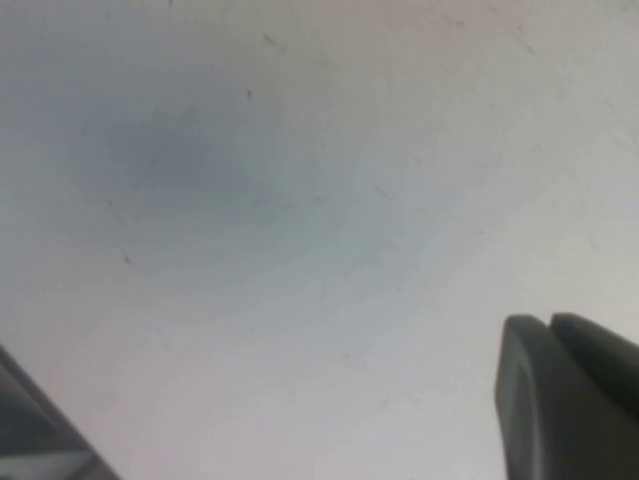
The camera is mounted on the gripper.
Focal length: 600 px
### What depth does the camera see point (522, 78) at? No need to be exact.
25 centimetres.

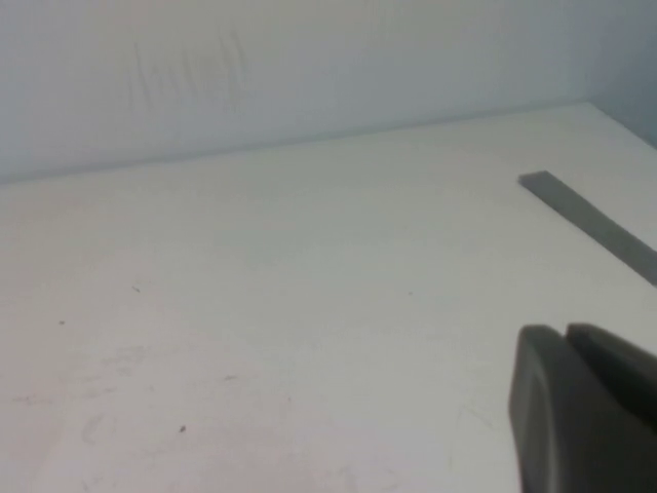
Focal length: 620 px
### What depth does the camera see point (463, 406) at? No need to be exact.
34 centimetres.

